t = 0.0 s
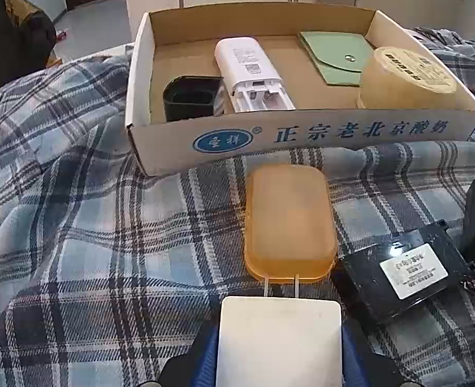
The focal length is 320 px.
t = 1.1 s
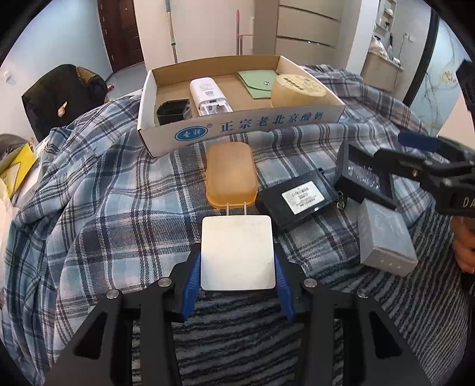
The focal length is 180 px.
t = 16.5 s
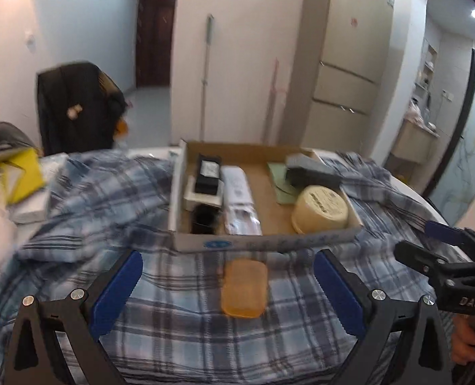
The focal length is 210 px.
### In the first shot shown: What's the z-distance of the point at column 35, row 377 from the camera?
approx. 4.1 inches

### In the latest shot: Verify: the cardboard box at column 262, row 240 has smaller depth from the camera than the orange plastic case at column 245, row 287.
no

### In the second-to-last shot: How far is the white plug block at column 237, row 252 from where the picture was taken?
approx. 4.2 inches

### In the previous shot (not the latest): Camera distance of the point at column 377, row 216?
approx. 4.5 inches

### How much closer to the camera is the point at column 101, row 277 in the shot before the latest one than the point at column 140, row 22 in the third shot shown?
98.4 inches

